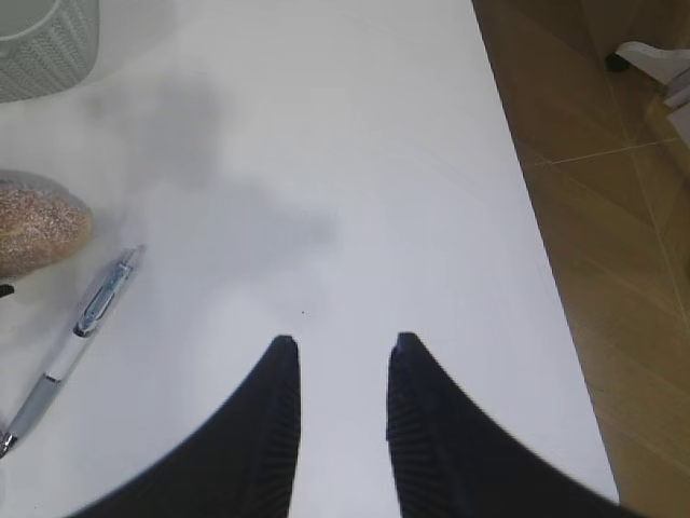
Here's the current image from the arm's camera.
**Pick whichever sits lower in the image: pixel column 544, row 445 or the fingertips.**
Pixel column 544, row 445.

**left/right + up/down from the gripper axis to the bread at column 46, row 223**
Left: 17.6 cm, down: 5.3 cm.

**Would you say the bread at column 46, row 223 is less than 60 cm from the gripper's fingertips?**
Yes.

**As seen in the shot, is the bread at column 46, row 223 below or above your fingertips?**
Above.

